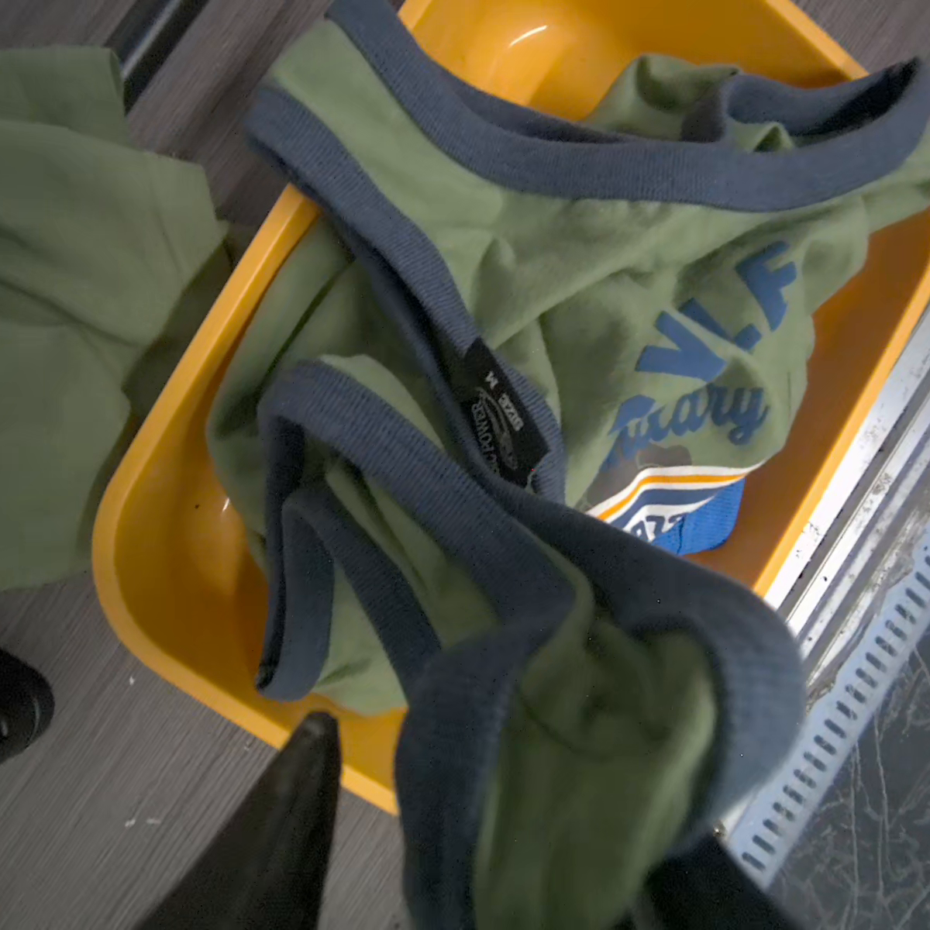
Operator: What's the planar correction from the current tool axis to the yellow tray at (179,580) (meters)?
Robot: 0.119m left, 0.061m down
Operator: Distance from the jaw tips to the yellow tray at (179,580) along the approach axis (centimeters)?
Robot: around 11.4cm
